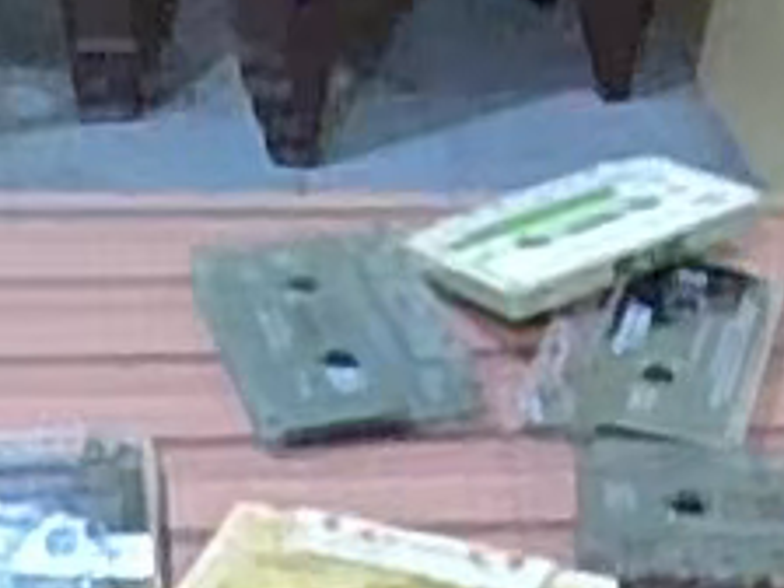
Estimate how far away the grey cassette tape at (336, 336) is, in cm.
61.7
